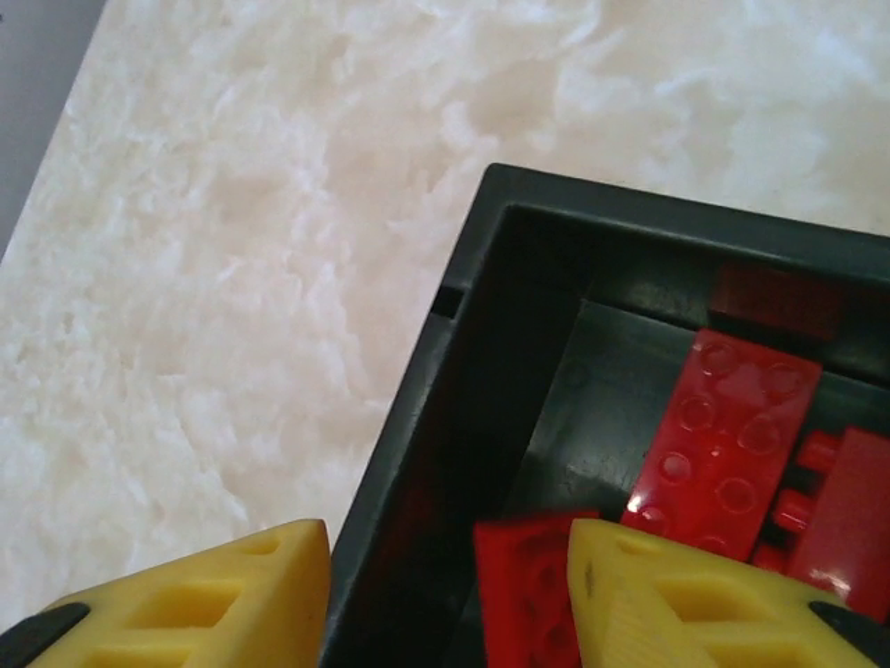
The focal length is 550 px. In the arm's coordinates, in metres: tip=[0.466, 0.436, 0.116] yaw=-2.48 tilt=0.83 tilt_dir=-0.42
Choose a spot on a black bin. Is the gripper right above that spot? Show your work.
Black bin: at (417, 446)
Where the gripper would land: (555, 524)
Gap right in the image ~ -0.019 m
Gap up in the image ~ 0.019 m
Image right, in the arm's axes = (cos(yaw), sin(yaw)) = (cos(-2.48), sin(-2.48)) = (-0.789, -0.614)
Image up, in the arm's axes = (-sin(yaw), cos(yaw)) = (0.614, -0.789)
Move = gap right * image right + gap up * image up = -0.019 * (-0.789, -0.614) + 0.019 * (0.614, -0.789) = (0.027, -0.003) m
Goal = tip + move = (0.466, 0.436) + (0.027, -0.003) = (0.493, 0.433) m
Length of the move = sqrt(0.027**2 + (-0.003)**2) = 0.027 m
Lined up (within 0.02 m)? 0.027 >= 0.02, so no
